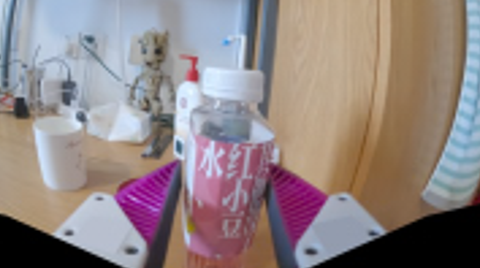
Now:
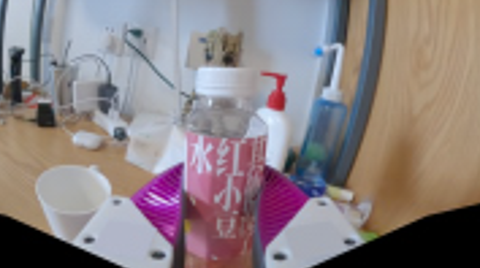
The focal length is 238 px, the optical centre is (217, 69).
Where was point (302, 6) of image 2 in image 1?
[219, 10]
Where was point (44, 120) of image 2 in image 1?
[20, 111]
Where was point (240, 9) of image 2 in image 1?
[169, 16]
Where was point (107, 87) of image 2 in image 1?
[68, 83]
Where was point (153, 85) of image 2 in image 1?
[104, 81]
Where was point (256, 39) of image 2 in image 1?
[183, 38]
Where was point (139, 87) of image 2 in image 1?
[93, 84]
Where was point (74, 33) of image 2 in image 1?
[38, 42]
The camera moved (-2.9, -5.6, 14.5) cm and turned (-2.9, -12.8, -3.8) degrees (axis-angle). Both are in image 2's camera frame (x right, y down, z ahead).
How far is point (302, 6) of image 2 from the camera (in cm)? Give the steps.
Same point in image 1: (219, 10)
Lens distortion: too large to triangulate
Depth ≈ 52.0 cm
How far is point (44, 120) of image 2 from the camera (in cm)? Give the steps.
Same point in image 1: (20, 111)
Lens distortion: too large to triangulate
Depth ≈ 39.8 cm
